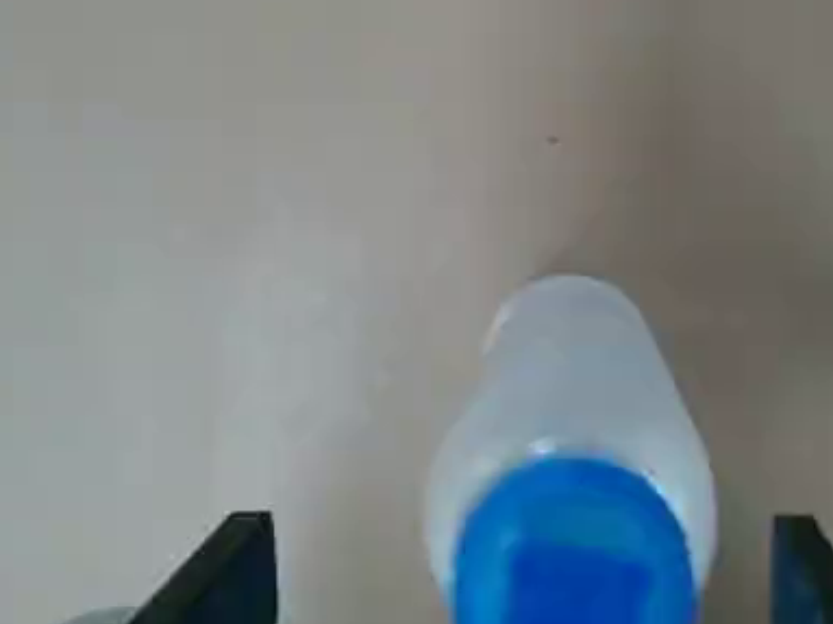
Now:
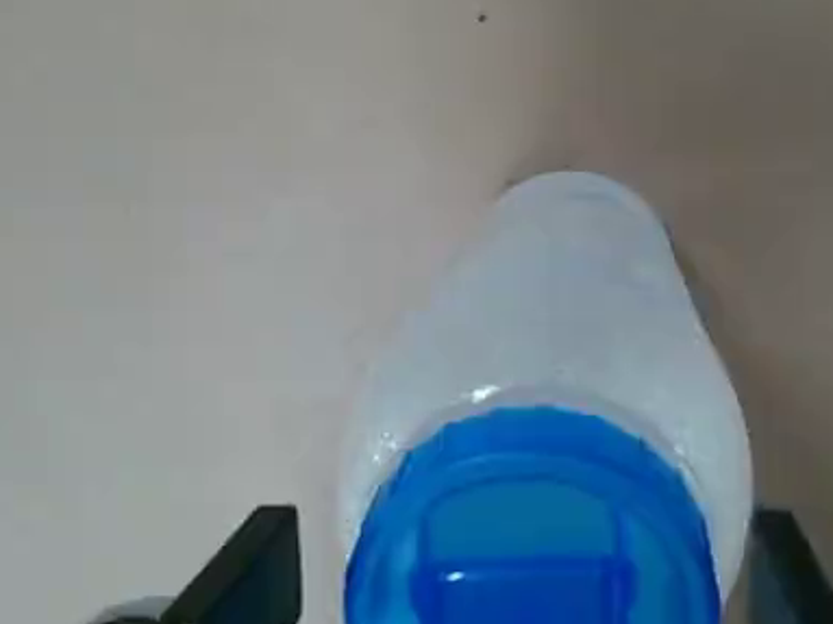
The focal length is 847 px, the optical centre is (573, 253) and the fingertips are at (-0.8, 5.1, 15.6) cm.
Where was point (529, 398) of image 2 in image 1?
[582, 452]
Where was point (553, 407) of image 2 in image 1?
[597, 459]
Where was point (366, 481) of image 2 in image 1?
[466, 492]
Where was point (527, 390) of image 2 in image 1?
[580, 446]
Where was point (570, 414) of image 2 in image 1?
[608, 464]
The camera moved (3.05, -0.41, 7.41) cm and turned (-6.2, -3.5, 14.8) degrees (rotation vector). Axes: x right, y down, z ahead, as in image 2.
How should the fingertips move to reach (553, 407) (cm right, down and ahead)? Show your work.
In image 1: (597, 459)
Lens distortion: small
With the camera's turn undone = (597, 459) rotated by (6.2, 3.5, -14.8) degrees = (687, 347)
Disparity in x = 687 − 553 = 134 px
Pixels from centre = 687 − 573 = 114 px
Depth = (focal length × move right − pixels from centre × move ahead) / disparity = (847 × 3.05 − 114 × 7.41) / 134 = (2583.35 − 844.74) / 134 = 1738.61 / 134 = 13.0 cm
Right of the camera = (x − centre x) × depth / focal length = (553 − 573) × 13.0 / 847 = -0.3 cm
Down from the camera = (y − centre y) × depth / focal length = (407 − 253) × 13.0 / 847 = 2.4 cm
Offset = (right, down, depth) − fingertips = (-0.3, 2.4, 13.0) − (-0.8, 5.1, 15.6) = (0.5, -2.7, -2.6) cm
Would closing now pinch that exact spot? no
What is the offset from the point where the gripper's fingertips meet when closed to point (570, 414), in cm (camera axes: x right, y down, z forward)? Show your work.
In image 1: (608, 464)
Lens distortion: small
With the camera's turn undone = (608, 464) rotated by (6.2, 3.5, -14.8) degrees = (699, 349)
Disparity in x = 699 − 570 = 129 px
Pixels from centre = 699 − 573 = 126 px
Depth = (focal length × move right − pixels from centre × move ahead) / disparity = (847 × 3.05 − 126 × 7.41) / 129 = (2583.35 − 933.66) / 129 = 1649.69 / 129 = 12.8 cm
Right of the camera = (x − centre x) × depth / focal length = (570 − 573) × 12.8 / 847 = 0.0 cm
Down from the camera = (y − centre y) × depth / focal length = (414 − 253) × 12.8 / 847 = 2.4 cm
Offset = (right, down, depth) − fingertips = (0.0, 2.4, 12.8) − (-0.8, 5.1, 15.6) = (0.8, -2.7, -2.8) cm
Would closing now pinch that exact spot? no
